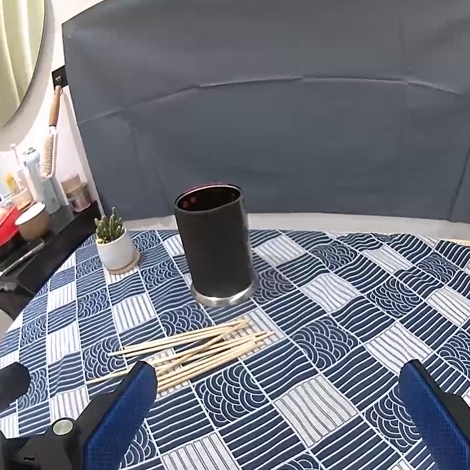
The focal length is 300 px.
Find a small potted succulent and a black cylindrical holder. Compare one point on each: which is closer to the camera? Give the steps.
Small potted succulent: pixel (113, 242), depth ≈ 51.8 cm
Black cylindrical holder: pixel (211, 216), depth ≈ 38.2 cm
Compare the depths: 38.2 < 51.8
Answer: black cylindrical holder
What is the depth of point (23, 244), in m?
0.573
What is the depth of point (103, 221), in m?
0.517
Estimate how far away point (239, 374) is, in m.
0.369
